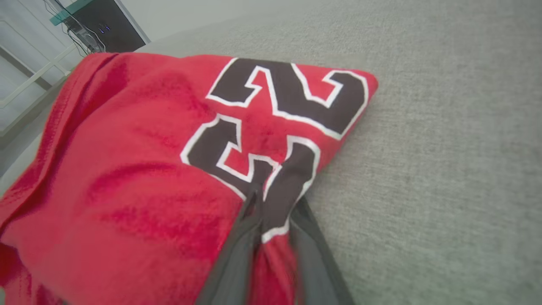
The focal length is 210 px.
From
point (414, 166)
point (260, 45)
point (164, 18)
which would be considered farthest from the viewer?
point (164, 18)

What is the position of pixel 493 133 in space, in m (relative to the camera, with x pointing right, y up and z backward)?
(0.088, 0.013, -0.078)

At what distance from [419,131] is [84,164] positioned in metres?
0.166

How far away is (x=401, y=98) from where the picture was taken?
0.332 feet

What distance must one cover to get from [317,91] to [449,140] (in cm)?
5.7

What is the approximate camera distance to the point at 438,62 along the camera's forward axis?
10.5 centimetres

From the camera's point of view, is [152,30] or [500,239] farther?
[152,30]

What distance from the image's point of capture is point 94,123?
4.73 inches

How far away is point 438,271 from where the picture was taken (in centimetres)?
6.3

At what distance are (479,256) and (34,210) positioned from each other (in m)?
0.208

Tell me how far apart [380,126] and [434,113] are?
0.023 meters

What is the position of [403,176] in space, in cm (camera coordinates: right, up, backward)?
(5.3, -0.4, -8.2)

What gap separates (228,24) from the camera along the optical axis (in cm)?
27.9

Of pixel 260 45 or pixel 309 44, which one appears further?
pixel 260 45

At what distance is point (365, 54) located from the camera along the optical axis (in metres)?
0.130

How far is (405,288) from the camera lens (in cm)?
6.5

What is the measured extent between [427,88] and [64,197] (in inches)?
7.61

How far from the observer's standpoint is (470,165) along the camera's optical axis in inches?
2.95

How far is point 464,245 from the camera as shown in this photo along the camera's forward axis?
2.53 inches

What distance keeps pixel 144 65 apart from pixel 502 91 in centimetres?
19.1

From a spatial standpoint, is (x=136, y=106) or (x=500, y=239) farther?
(x=136, y=106)

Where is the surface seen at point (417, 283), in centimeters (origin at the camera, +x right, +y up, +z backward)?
(4.7, -3.7, -6.4)

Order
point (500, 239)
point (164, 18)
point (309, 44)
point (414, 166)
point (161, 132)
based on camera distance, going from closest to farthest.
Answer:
point (500, 239) < point (414, 166) < point (161, 132) < point (309, 44) < point (164, 18)
